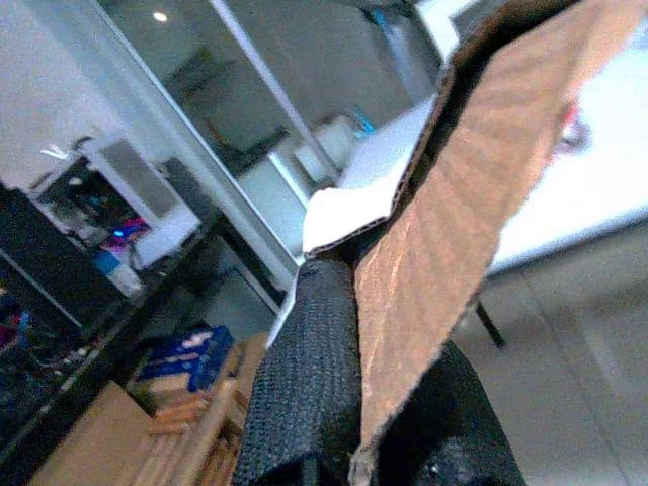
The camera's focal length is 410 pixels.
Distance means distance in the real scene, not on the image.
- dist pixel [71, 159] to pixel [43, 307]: 51.7 cm
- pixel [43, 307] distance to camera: 98.6 cm
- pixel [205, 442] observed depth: 84.1 cm
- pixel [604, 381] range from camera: 92.9 cm
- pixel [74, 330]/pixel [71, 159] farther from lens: pixel [71, 159]
